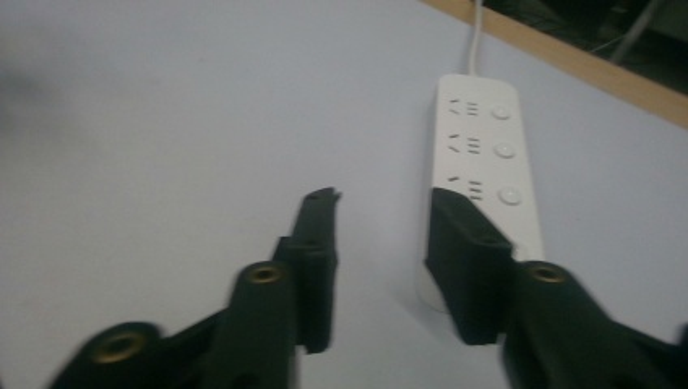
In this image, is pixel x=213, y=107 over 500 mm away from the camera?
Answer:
No
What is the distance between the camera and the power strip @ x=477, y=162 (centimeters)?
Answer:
24.4 cm
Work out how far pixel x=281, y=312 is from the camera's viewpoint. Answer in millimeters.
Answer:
60 mm
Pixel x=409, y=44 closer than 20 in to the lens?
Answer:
Yes
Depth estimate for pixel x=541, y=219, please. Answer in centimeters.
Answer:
25.6 cm
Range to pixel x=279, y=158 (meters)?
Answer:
0.282 m
